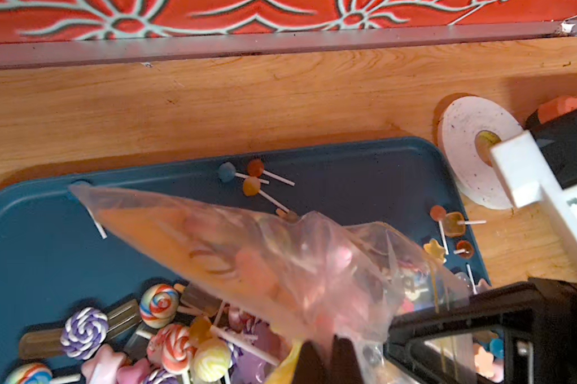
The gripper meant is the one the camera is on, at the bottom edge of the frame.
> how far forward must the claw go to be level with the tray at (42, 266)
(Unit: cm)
Around 12.5 cm forward.
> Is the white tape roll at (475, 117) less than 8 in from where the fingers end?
No.
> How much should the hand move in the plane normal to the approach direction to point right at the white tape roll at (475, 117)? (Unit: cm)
Go 17.2 cm right and 7.8 cm down.
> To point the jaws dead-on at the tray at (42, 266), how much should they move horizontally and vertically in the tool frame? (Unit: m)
You'd move 0.183 m left and 0.091 m down.
